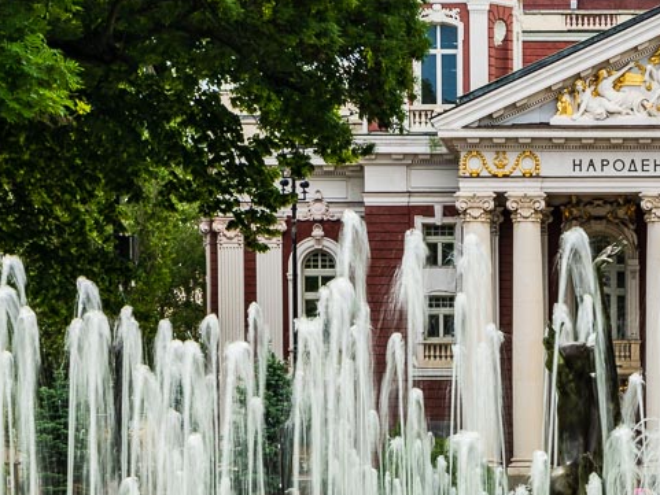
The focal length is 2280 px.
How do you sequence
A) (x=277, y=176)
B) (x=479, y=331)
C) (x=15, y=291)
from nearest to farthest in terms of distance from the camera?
(x=15, y=291), (x=277, y=176), (x=479, y=331)

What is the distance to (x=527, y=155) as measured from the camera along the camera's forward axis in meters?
53.9

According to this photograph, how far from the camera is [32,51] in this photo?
24912 mm

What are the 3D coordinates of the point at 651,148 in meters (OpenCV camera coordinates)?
(7.58, -2.33, 53.63)

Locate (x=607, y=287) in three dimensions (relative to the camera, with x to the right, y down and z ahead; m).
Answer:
(6.99, 1.01, 57.41)

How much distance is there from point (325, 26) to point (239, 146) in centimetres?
389

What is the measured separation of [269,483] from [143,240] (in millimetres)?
22180

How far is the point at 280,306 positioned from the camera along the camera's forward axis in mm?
58977

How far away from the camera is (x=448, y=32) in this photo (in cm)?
5820

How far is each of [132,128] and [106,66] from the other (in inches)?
52.8

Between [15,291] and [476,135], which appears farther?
[476,135]

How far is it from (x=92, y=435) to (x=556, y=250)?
35.9 metres

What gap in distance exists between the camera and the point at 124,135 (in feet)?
102

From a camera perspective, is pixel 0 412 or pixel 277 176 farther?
pixel 277 176

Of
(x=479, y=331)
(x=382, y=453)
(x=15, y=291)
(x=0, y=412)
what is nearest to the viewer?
(x=0, y=412)

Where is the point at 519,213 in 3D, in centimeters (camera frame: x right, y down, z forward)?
(449, -81, 5401)

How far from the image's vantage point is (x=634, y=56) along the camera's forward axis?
53448 millimetres

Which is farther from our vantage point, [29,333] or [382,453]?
[382,453]

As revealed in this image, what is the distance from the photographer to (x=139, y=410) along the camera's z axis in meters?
26.1

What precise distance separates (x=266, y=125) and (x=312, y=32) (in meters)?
2.95

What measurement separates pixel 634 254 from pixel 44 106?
33.6 metres

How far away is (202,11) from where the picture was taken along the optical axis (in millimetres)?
29633

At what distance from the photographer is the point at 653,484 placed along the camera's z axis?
43705 mm
